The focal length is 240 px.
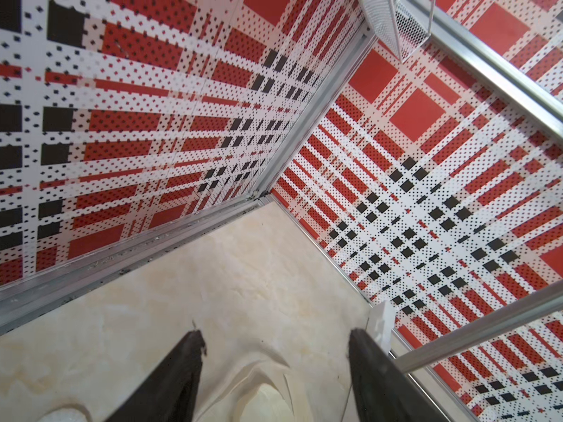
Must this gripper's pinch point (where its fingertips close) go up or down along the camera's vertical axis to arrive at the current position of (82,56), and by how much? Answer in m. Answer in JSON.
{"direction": "up", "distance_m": 0.154}

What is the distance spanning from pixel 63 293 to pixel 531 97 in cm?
68.9

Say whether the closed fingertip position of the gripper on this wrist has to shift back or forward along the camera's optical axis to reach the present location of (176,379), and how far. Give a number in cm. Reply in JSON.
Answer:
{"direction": "back", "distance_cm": 1.8}

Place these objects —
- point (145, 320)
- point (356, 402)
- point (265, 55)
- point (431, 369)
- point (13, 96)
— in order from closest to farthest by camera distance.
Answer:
point (356, 402) < point (13, 96) < point (145, 320) < point (265, 55) < point (431, 369)

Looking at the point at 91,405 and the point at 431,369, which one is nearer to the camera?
the point at 91,405

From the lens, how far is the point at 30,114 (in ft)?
0.545

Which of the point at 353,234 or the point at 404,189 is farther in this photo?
the point at 353,234

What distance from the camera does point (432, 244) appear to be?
53.5 centimetres

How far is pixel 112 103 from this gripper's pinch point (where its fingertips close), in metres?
0.230

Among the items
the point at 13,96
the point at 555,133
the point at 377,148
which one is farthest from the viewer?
the point at 377,148

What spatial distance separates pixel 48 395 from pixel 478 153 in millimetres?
667

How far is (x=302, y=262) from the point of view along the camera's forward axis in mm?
531

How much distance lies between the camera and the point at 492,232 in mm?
478

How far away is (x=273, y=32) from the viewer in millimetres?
291

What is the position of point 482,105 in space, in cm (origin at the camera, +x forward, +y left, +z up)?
(42.7, -35.2, 17.4)

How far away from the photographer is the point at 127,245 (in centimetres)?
36.2

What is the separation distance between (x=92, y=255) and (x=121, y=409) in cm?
35.2

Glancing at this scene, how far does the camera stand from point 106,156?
24.0 centimetres

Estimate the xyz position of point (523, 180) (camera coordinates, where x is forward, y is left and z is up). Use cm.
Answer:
(43.3, -42.7, 5.1)

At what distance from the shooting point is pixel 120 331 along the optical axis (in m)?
0.258

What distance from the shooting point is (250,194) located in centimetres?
64.9

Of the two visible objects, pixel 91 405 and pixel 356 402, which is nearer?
pixel 356 402

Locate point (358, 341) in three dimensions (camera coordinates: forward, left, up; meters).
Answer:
(0.086, -0.028, -0.044)

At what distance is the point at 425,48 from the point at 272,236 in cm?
44.3

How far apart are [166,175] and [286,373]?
318mm

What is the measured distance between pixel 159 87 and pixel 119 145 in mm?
72

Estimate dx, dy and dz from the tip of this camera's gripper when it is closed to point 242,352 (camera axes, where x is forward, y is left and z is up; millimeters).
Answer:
(229, 51, -132)
